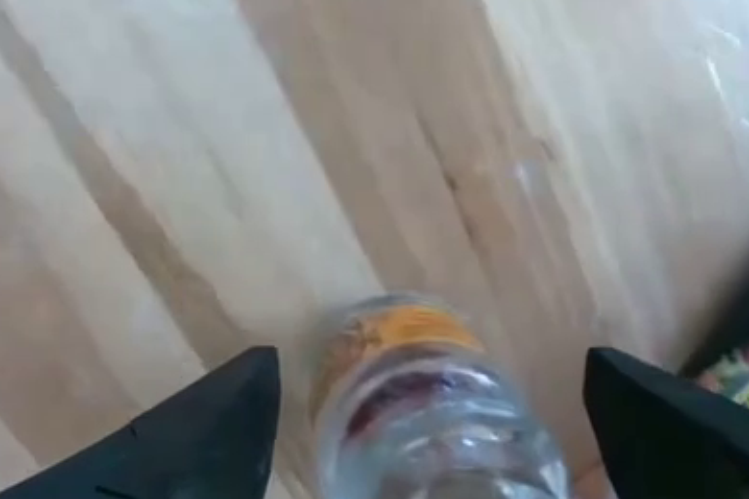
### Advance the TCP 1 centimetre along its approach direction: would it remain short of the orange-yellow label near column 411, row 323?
yes

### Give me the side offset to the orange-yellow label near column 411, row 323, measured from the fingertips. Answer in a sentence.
The left-right offset of the orange-yellow label near column 411, row 323 with respect to the end effector is 0.4 centimetres left.

